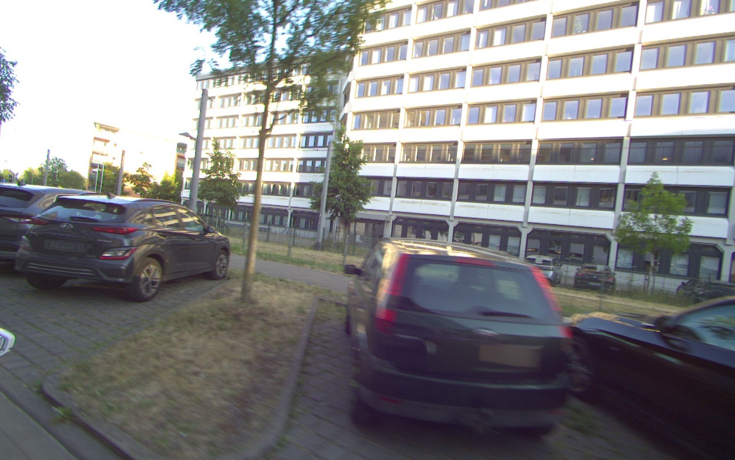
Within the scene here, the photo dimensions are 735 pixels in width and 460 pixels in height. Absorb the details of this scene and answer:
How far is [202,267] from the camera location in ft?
25.4

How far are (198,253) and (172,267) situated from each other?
31.9 inches

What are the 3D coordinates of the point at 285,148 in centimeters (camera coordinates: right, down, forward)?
(-1162, -1227, 5240)

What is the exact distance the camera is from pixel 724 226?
77.4ft

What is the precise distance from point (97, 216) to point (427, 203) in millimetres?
29942

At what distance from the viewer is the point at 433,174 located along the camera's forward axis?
33.6 meters

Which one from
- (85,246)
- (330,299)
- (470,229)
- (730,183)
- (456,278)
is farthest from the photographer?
(470,229)

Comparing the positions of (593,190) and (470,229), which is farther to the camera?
(470,229)

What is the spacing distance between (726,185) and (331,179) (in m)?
25.4

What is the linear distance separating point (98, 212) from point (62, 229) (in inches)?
20.4

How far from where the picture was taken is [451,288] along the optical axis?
2.83 metres

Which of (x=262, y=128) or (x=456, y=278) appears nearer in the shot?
(x=456, y=278)

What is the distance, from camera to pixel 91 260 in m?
5.35

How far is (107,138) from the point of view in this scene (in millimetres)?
79766

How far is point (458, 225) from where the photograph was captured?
32.7 metres

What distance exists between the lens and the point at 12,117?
1385 cm

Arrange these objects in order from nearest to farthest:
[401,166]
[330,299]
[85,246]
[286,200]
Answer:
1. [85,246]
2. [330,299]
3. [401,166]
4. [286,200]

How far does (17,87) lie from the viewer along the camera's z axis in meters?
13.3

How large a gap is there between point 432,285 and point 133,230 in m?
5.02

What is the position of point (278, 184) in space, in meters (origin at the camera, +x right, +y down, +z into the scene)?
(-12.53, -7.40, 52.21)

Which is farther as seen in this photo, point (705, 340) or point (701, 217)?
point (701, 217)

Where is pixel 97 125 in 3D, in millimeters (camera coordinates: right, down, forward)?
(-56487, -23015, 78636)

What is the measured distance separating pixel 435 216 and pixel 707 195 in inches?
725
